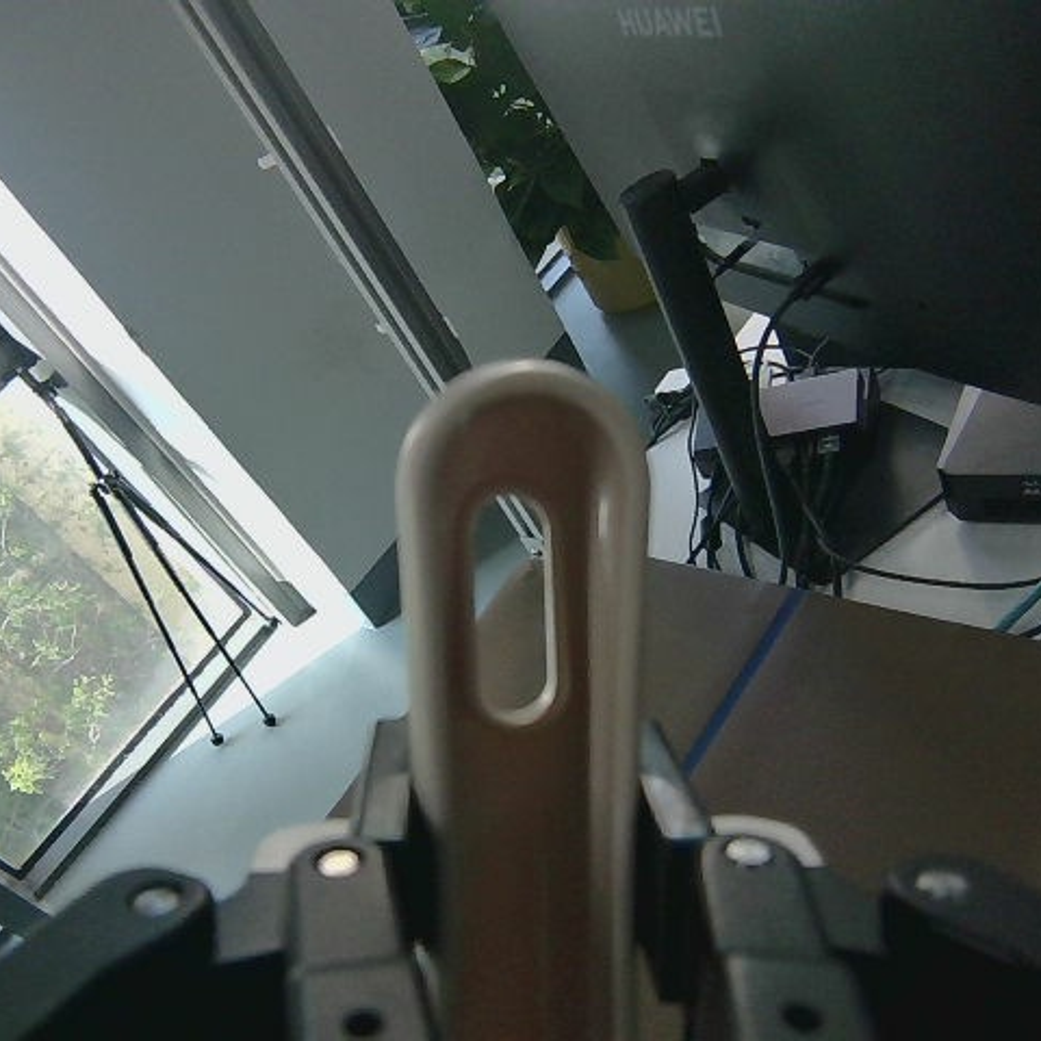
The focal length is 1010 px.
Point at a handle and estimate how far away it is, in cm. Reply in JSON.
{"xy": [523, 790], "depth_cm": 12.9}
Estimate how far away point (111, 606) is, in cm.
218.1
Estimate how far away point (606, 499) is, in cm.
12.4
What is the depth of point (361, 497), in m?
2.073
